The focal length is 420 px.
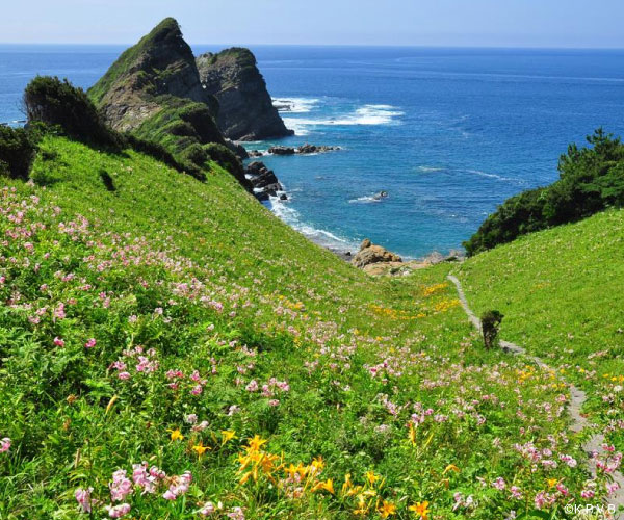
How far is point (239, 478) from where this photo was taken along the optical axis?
4887 millimetres

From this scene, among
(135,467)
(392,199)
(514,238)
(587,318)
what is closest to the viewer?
(135,467)

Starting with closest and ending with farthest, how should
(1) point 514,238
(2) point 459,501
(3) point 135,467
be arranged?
(3) point 135,467 → (2) point 459,501 → (1) point 514,238

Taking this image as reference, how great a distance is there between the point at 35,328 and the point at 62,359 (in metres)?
1.00

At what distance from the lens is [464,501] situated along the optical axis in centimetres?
549

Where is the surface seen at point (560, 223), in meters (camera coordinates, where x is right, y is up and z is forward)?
(22.31, 3.32, 37.44)

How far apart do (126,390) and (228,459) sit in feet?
6.26

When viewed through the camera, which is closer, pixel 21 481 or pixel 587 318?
pixel 21 481

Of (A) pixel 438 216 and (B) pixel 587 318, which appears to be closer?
(B) pixel 587 318

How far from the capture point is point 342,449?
6.35m

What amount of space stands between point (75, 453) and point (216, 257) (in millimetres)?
13924

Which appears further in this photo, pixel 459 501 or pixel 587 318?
pixel 587 318

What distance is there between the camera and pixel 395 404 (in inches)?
318

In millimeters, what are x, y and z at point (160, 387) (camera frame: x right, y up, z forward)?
(-2286, -1925, 6289)

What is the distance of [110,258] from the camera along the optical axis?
10312mm

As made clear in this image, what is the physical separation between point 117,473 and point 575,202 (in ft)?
138

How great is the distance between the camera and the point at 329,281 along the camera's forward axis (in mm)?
23641

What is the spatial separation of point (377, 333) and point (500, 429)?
883 centimetres

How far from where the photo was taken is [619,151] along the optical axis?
42.3 m

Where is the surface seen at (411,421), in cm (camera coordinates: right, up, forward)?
(177, -288, 741)

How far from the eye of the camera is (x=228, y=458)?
5500 mm

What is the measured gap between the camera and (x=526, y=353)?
17203 mm

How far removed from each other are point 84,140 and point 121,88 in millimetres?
58362
